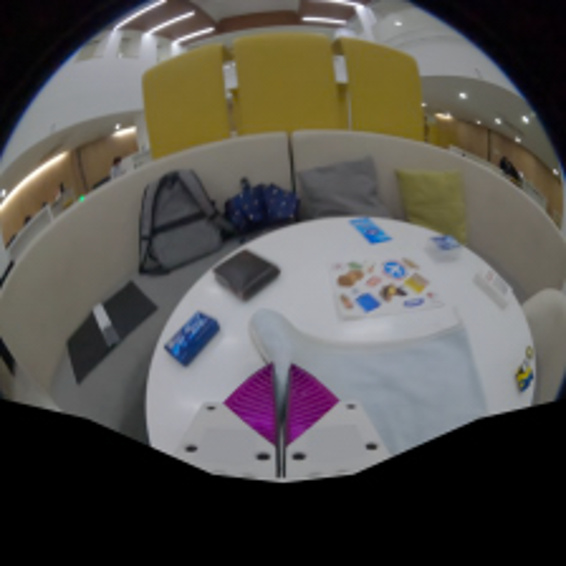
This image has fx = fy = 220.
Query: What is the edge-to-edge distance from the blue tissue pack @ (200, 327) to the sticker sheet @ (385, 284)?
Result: 0.202 metres
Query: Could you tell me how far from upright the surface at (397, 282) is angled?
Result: 90 degrees
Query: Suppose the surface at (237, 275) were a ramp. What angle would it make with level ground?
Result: 3 degrees
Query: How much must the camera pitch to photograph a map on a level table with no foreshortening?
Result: 48 degrees
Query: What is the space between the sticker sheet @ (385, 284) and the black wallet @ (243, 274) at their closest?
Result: 0.100 metres
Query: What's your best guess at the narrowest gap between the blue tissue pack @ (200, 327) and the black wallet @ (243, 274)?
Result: 0.068 metres
